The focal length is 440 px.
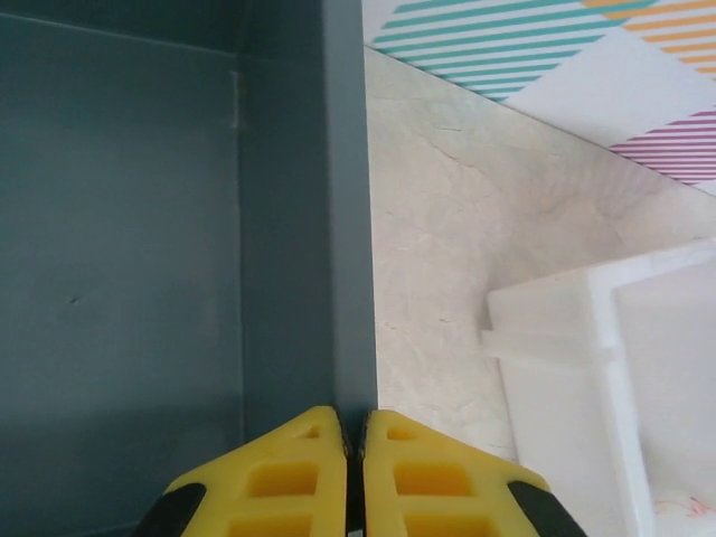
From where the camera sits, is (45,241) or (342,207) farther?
(45,241)

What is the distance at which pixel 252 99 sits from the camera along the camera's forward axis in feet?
0.536

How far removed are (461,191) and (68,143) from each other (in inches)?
7.35

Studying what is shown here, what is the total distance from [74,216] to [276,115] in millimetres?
91

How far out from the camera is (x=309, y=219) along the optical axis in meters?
0.106

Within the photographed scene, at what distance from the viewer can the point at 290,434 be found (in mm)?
77

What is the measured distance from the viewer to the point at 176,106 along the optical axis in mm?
177

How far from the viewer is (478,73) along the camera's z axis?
0.238m

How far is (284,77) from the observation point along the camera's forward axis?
4.94 inches

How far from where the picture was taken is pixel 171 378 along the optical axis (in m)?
0.169

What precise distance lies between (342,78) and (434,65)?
0.162m

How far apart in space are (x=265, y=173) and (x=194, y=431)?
0.103m

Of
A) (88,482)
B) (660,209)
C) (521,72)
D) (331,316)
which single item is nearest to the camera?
(331,316)

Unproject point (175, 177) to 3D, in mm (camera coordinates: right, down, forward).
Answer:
(-70, -37, 175)

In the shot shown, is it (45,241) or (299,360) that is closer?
(299,360)

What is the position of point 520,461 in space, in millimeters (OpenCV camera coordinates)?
(95, 107, 244)

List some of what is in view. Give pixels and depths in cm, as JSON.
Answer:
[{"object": "grey-blue container", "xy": [341, 224], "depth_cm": 9.5}, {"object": "white container", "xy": [559, 369], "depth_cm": 19.5}]

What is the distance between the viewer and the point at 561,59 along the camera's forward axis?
0.217 m
